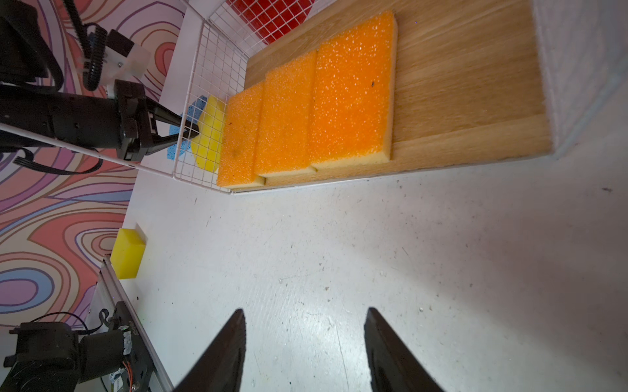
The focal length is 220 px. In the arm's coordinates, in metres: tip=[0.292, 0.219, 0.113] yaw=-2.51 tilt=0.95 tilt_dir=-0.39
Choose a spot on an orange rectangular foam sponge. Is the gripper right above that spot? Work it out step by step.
Orange rectangular foam sponge: pixel (354, 83)
Where the gripper would land: (375, 295)
Gap right in the picture ≈ 0.012 m (measured in the arm's xy plane; from this camera angle, the point appears left of the landing spot)
Gap up in the picture ≈ 0.156 m
Picture right, in the arm's axes = (cos(yaw), sin(yaw)) = (cos(-2.51), sin(-2.51)) = (-0.807, -0.590)
Picture up, in the arm's axes = (-sin(yaw), cos(yaw)) = (0.590, -0.807)
Move = gap right * picture right + gap up * picture up = 0.012 * (-0.807, -0.590) + 0.156 * (0.590, -0.807) = (0.082, -0.133) m
New position = tip + move = (0.292, 0.219) + (0.082, -0.133) = (0.374, 0.086) m
Distance to move = sqrt(0.082^2 + (-0.133)^2) = 0.156 m
Lined up (within 0.02 m)? 0.156 >= 0.02, so no
